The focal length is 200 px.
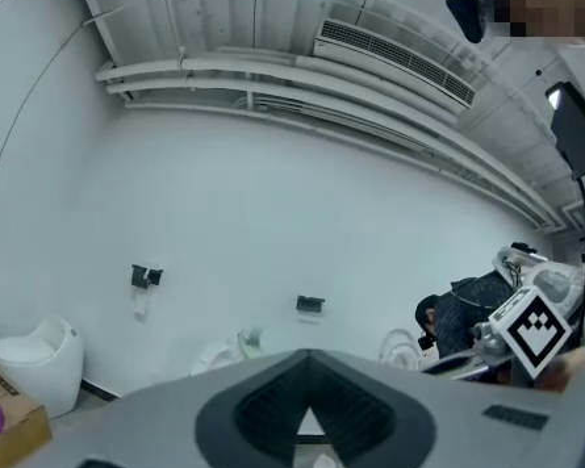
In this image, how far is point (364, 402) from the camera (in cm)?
5.7

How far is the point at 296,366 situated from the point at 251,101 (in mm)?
1944

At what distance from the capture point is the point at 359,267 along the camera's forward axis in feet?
4.669

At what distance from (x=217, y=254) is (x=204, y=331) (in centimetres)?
52.7

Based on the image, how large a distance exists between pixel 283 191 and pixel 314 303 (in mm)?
864

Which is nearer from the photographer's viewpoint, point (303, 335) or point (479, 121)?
point (303, 335)

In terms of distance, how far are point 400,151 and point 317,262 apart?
1.403 m

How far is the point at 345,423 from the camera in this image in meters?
0.064

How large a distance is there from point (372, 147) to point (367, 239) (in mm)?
901

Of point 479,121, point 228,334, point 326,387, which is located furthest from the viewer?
point 479,121

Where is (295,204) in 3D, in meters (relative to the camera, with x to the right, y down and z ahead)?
(0.018, -0.227, 1.513)

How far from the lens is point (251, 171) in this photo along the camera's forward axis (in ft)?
5.093

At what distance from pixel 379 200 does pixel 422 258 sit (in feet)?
2.120

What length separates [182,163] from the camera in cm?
150.3

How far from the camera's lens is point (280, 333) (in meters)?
1.223

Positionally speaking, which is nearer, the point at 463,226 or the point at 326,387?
the point at 326,387

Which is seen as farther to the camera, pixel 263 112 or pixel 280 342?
pixel 263 112

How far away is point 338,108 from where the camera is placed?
56.98 inches

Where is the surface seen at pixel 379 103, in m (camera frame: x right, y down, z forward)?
(0.642, -1.028, 1.318)

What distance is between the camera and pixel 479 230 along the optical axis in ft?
5.725

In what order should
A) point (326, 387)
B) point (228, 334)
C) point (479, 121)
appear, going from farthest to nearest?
point (479, 121), point (228, 334), point (326, 387)

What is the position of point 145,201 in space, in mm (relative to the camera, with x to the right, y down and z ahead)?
(-1140, -267, 1377)

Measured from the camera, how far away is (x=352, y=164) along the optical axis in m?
1.709
